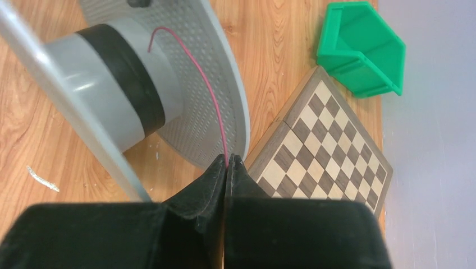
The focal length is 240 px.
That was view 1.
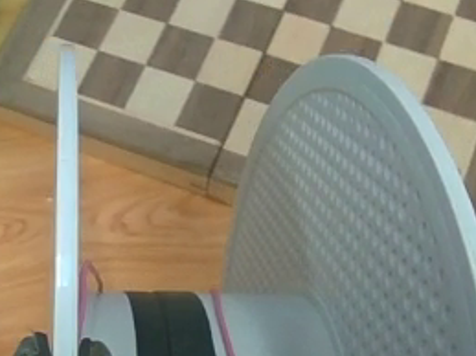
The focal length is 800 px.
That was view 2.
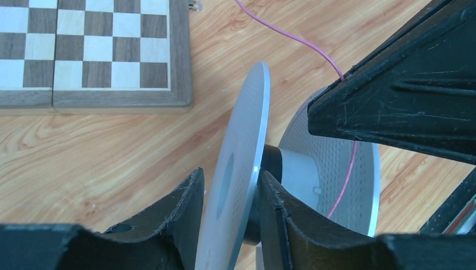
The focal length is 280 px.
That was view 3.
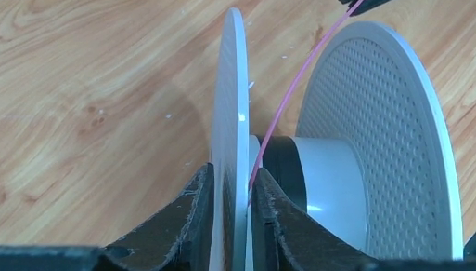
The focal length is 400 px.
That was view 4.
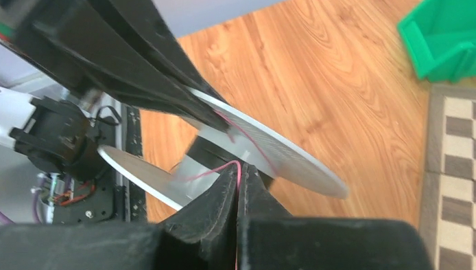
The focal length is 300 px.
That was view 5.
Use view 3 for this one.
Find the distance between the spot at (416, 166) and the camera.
376mm

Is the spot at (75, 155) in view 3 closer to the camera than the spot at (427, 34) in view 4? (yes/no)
yes

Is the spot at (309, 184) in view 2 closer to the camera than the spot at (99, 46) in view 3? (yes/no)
yes

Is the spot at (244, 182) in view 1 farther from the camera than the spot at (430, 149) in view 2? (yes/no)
no

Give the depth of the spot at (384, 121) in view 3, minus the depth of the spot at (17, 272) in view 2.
-318mm

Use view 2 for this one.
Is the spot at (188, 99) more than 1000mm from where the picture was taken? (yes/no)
no

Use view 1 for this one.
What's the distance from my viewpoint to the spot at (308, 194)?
364mm

